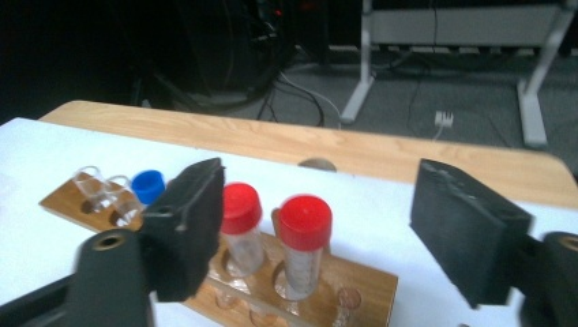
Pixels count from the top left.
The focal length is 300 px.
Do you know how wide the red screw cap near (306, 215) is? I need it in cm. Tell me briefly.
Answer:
Approximately 2 centimeters.
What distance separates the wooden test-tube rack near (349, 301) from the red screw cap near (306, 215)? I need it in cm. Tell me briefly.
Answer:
I'd say 5 centimeters.
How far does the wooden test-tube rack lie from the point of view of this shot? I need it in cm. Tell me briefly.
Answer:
I'd say 13 centimeters.
